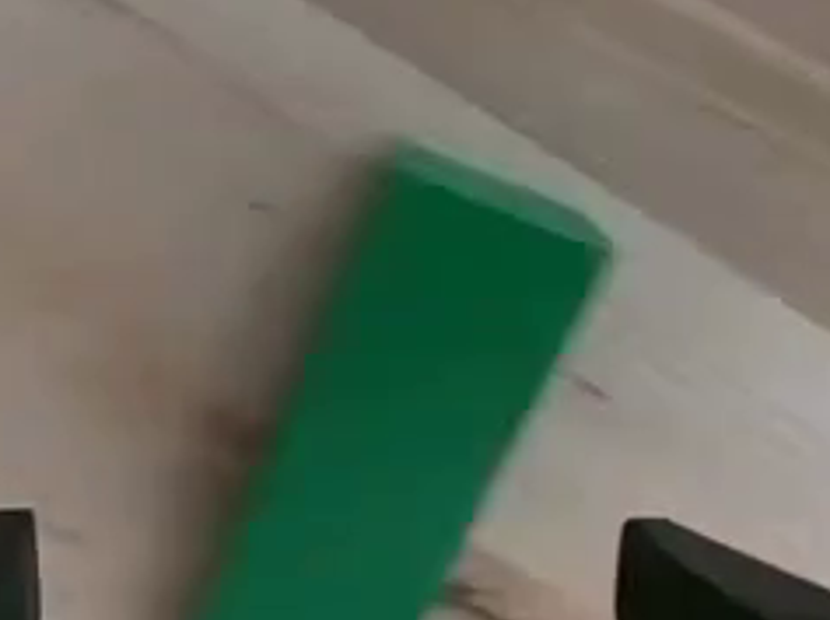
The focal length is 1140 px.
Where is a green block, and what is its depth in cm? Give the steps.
Pixel: (478, 260)
Opposite edges: (279, 437), (472, 522)
Span in pixels = √((472 − 279)² + (522 − 437)²) = 211 px
True span ≈ 2.3 cm
Depth = focal length × true span ÷ span in pixels = 1140 × 2.3 ÷ 211 = 12.4 cm
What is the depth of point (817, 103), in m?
0.119
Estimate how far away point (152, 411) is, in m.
0.136
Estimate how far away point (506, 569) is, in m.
0.142
